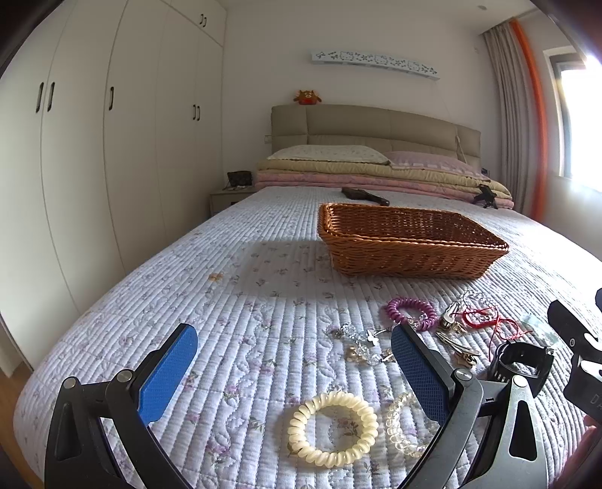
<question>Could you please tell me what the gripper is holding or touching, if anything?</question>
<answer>The gripper's jaws are open and do not appear to be holding anything.</answer>
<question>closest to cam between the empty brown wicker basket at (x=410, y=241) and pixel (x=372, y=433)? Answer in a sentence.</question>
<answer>I'd say pixel (x=372, y=433).</answer>
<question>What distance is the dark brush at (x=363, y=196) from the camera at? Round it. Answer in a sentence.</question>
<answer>I'd say 87 cm.</answer>
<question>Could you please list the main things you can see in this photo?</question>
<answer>I can see a bed with a quilted cover, folded bedding and pillows, a brown wicker basket, coiled hair ties, some small metal trinkets, a black band-like item, white wardrobes, a curtain and a window.</answer>
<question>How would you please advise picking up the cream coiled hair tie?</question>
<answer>Gently pinch one side of the ring between the jaws and lift it straight up, taking care not to catch the bed cover beneath it.</answer>
